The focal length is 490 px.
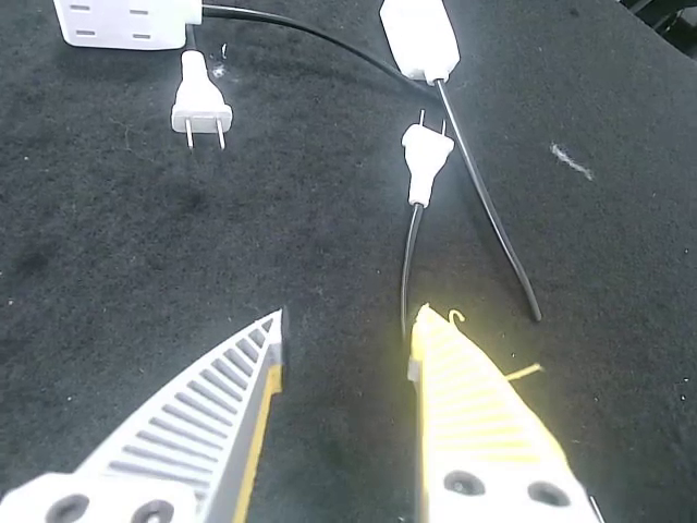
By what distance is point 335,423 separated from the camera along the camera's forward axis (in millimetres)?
180

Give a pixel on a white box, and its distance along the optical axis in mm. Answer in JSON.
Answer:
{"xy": [419, 37], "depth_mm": 253}

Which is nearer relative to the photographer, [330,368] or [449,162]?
[330,368]

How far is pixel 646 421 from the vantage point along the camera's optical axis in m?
0.223

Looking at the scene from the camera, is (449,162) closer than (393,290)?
No

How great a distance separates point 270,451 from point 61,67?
0.171 metres

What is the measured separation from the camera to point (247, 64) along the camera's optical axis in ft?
0.754

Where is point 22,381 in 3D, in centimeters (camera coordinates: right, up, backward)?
(-9.8, -4.0, -15.5)

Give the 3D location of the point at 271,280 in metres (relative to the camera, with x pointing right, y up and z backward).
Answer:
(-0.025, -0.010, -0.193)

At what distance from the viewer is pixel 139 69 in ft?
0.691

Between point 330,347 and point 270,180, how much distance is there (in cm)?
7.5

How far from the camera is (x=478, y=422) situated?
0.094m

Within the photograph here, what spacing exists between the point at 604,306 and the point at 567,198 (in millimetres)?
60

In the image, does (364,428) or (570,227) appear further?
(570,227)

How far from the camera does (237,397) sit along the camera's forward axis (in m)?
0.100

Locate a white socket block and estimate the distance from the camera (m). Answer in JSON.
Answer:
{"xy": [125, 22], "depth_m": 0.198}

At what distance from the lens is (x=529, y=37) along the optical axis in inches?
12.19

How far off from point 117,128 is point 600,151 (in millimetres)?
256

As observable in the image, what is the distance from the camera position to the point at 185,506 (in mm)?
70
